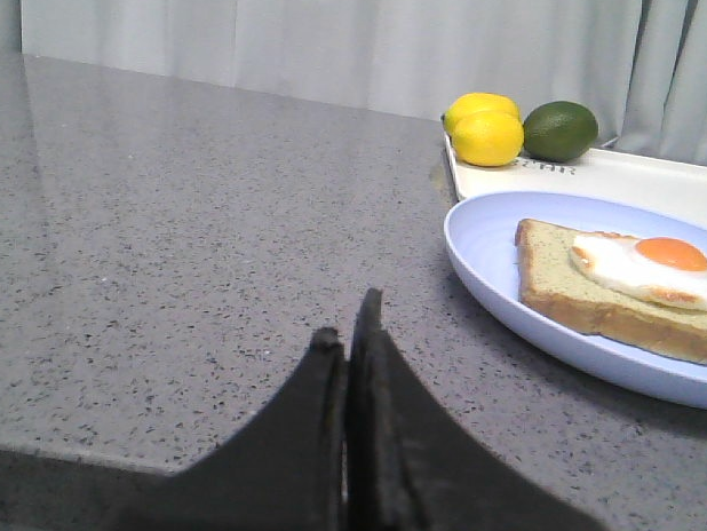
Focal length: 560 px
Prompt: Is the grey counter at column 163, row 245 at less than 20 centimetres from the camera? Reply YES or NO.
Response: NO

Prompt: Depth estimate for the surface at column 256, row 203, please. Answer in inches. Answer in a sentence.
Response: From the viewpoint of this photo, the surface at column 256, row 203 is 16.1 inches away.

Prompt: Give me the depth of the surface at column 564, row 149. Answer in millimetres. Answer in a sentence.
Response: In this image, the depth of the surface at column 564, row 149 is roughly 599 millimetres.

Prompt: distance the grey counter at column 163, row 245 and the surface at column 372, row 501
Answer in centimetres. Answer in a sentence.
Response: The grey counter at column 163, row 245 and the surface at column 372, row 501 are 28.4 centimetres apart.

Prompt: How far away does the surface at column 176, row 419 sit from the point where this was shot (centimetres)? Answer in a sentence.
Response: Measured from the camera, the surface at column 176, row 419 is 21.1 centimetres away.

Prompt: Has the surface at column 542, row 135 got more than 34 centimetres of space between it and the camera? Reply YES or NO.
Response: YES

